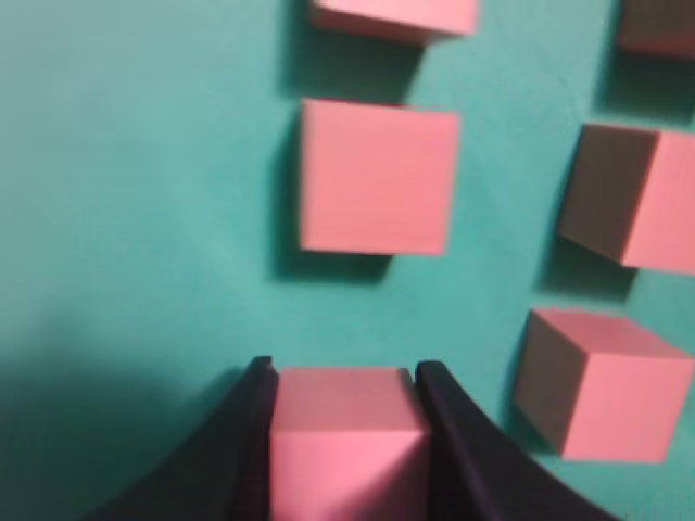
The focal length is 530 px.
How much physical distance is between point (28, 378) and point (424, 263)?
11.1 cm

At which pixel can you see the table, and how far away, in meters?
[130,216], 0.134 meters

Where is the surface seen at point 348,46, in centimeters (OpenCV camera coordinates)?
(0.0, -4.7, 12.9)

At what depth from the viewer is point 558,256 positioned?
15.5 cm

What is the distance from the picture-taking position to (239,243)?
5.53 inches

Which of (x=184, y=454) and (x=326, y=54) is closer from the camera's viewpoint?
(x=184, y=454)

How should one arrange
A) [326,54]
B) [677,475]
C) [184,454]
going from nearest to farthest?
1. [184,454]
2. [326,54]
3. [677,475]

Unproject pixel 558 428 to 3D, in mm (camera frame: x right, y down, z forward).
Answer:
(56, 50, 144)

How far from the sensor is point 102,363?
145 mm

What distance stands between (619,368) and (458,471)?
3.03 inches

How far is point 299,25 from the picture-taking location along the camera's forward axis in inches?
4.99

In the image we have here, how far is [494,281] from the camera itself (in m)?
0.154

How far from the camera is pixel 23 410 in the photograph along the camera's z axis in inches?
5.71

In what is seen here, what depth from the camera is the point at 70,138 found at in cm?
12.7

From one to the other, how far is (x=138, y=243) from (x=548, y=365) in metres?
0.116

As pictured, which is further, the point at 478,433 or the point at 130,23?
the point at 130,23

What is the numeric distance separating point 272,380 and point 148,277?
5.5cm

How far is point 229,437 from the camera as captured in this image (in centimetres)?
8.3
